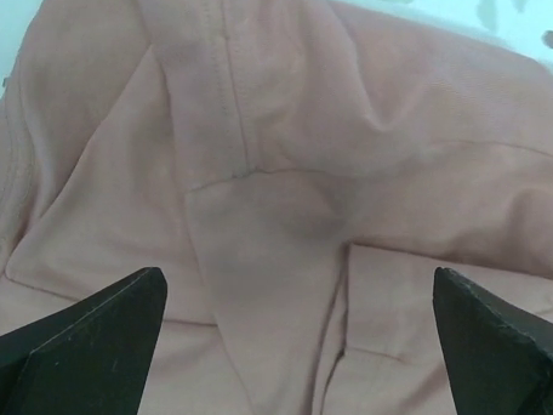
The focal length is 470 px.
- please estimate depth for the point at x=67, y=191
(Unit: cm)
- The point at x=67, y=191 sits about 21.1 cm away.
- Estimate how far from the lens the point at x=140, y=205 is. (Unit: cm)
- Roughly 21.4 cm.
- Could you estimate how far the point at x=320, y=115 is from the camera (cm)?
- That's 20.7 cm.
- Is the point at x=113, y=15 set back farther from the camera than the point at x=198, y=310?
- No
